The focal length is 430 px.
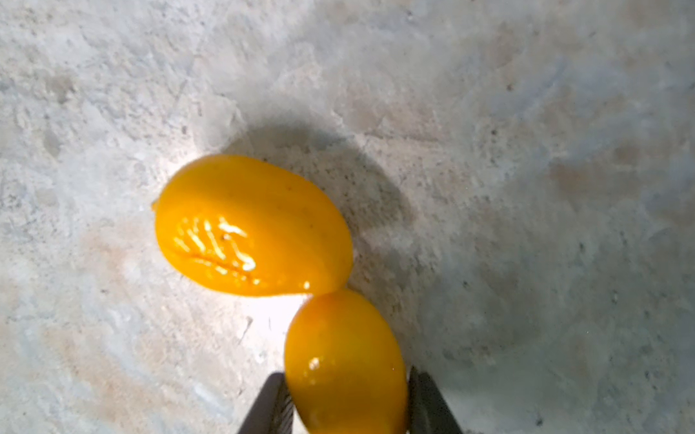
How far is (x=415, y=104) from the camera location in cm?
8.7

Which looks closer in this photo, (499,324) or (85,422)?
(499,324)

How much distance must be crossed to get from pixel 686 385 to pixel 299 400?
0.262 ft

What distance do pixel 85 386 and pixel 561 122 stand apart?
0.134 m

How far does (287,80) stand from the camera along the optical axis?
8.9cm

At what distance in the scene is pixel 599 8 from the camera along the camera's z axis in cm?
7.6

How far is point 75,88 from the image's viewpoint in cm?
9.8

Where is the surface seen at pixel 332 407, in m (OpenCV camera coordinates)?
(-0.003, 0.032, 0.086)

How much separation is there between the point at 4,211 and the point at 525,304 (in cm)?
12.8

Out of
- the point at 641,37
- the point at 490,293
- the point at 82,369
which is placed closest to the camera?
the point at 641,37

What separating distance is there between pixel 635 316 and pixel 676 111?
0.040 meters

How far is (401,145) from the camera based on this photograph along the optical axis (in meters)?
0.090

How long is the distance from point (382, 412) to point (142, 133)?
0.076 metres

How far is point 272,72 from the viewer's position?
0.293 ft

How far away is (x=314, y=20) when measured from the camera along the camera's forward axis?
0.085 m

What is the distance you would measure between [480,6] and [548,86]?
0.019 meters

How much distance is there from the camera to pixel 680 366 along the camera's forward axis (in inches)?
3.76

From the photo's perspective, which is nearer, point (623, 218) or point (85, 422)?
point (623, 218)

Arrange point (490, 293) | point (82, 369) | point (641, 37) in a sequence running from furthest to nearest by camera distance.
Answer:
point (82, 369) → point (490, 293) → point (641, 37)

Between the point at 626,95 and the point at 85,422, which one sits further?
the point at 85,422

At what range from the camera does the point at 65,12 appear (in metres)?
0.093

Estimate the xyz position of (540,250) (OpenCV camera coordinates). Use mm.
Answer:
(40, 6, 92)

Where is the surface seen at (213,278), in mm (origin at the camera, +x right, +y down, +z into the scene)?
(-24, 10, 82)
